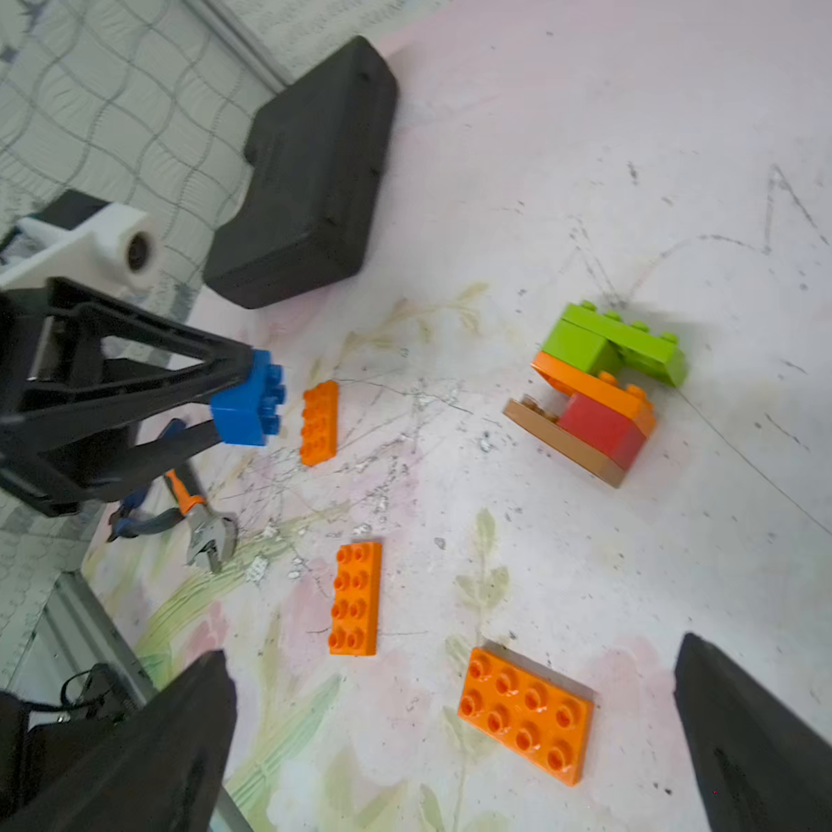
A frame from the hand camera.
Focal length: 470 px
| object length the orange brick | 6.4cm. |
